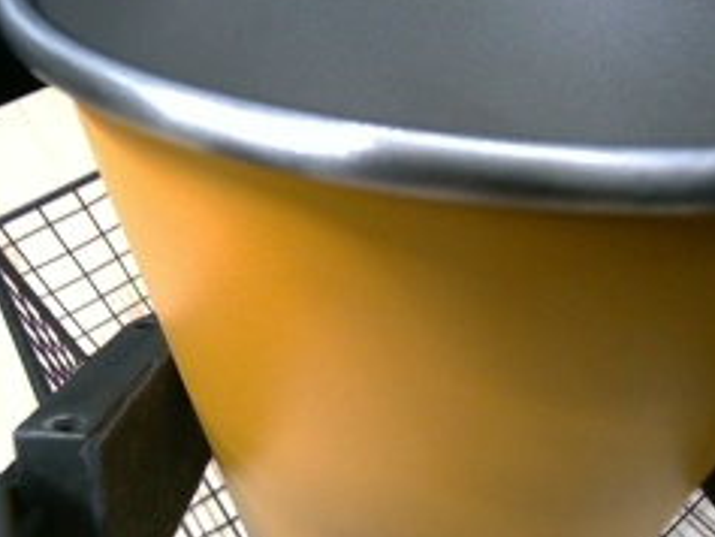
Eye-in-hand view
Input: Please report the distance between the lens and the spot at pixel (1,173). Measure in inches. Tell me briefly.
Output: Looking through the camera, the spot at pixel (1,173) is about 14.9 inches away.
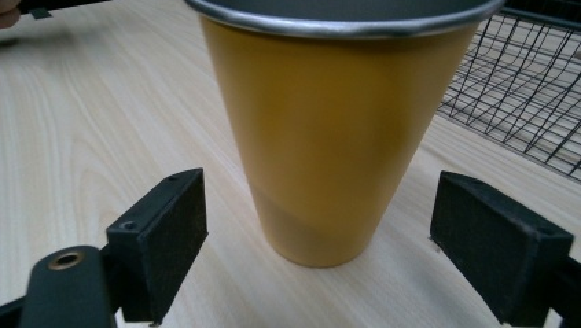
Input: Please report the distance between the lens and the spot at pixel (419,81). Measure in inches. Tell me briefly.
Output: Looking through the camera, the spot at pixel (419,81) is about 2.7 inches away.
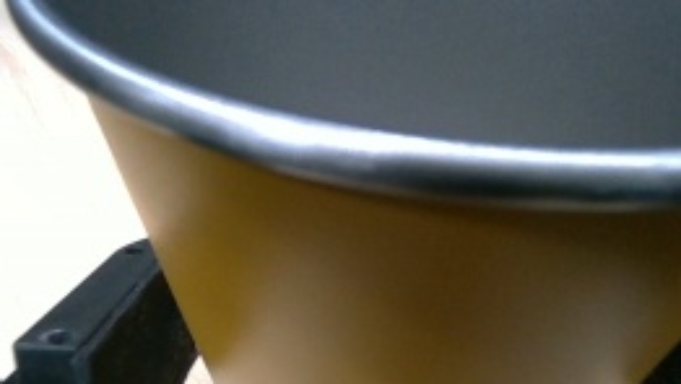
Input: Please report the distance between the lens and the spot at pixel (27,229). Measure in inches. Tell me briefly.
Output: Looking through the camera, the spot at pixel (27,229) is about 7.4 inches away.
